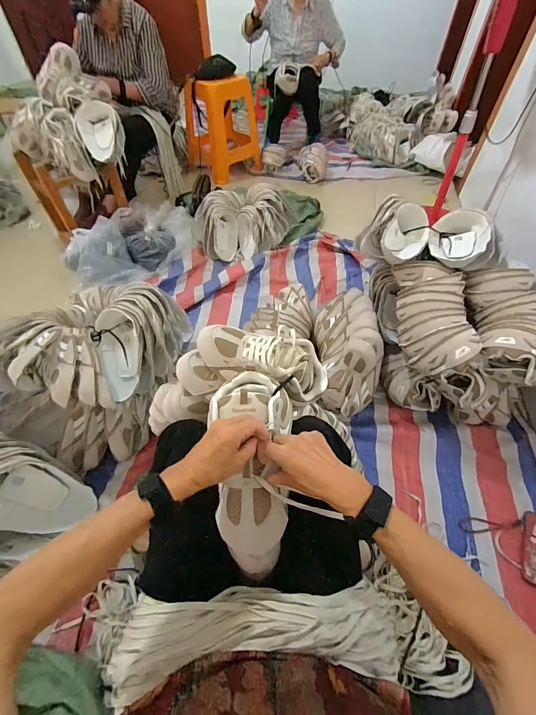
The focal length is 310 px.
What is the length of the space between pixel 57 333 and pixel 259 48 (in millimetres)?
2199

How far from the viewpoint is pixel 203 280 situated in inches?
51.21

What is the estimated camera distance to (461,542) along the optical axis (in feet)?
2.361

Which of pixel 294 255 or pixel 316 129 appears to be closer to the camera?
pixel 294 255

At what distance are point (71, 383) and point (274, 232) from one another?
1.034 m

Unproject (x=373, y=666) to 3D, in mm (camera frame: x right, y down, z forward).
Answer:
(123, 360, 357)

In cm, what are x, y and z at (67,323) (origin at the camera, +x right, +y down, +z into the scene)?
(-56.3, -9.6, 85.9)

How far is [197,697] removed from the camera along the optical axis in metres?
0.271

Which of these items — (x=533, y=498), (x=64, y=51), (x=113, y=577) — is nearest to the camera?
(x=113, y=577)

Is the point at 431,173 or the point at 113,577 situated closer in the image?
the point at 113,577

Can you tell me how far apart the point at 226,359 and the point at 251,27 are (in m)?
2.190

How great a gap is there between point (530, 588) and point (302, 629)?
62.2 centimetres

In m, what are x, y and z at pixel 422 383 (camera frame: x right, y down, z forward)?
(0.440, 0.075, 0.875)

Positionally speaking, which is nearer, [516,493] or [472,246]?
[516,493]

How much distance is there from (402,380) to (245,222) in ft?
3.134

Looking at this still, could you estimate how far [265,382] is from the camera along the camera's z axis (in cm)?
49.8

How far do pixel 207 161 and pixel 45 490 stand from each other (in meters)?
1.849

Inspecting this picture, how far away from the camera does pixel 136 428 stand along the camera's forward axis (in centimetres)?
84.3

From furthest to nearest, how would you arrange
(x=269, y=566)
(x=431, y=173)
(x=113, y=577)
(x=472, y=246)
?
(x=431, y=173) > (x=472, y=246) > (x=113, y=577) > (x=269, y=566)

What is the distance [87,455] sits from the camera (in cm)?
78.8

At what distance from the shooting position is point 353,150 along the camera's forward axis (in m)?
2.089

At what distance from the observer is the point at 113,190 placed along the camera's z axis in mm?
1402

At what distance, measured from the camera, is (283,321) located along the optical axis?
3.271 feet
